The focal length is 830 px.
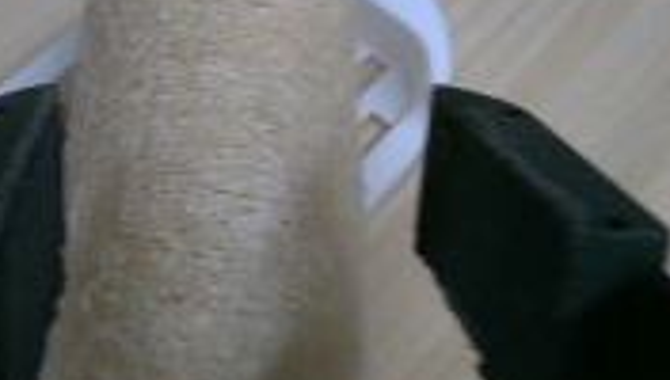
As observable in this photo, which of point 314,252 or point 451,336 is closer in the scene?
point 314,252

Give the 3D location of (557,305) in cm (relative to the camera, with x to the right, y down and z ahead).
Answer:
(1.9, 1.0, 8.1)

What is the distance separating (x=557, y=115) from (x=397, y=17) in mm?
42

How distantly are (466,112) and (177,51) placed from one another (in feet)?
0.153

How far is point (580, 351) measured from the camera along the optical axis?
0.269ft

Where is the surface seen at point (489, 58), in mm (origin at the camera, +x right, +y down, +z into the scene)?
(33, -29, 190)

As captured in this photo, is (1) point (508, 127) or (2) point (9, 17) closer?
(1) point (508, 127)

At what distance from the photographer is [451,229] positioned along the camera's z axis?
0.331 ft

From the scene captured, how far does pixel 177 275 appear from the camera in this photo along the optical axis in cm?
11.0

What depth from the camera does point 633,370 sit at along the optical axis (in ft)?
0.273

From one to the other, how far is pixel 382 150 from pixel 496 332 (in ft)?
0.268

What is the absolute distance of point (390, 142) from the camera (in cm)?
17.1

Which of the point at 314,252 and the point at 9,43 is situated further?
the point at 9,43

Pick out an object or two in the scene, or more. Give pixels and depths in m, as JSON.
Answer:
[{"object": "white rack", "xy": [394, 13], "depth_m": 0.170}, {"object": "tan loofah sponge", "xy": [215, 214], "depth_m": 0.113}]

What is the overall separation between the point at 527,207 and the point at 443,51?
88 mm

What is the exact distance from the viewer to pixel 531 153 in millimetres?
90

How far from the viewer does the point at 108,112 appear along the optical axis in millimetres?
105

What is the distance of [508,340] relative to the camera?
90 millimetres
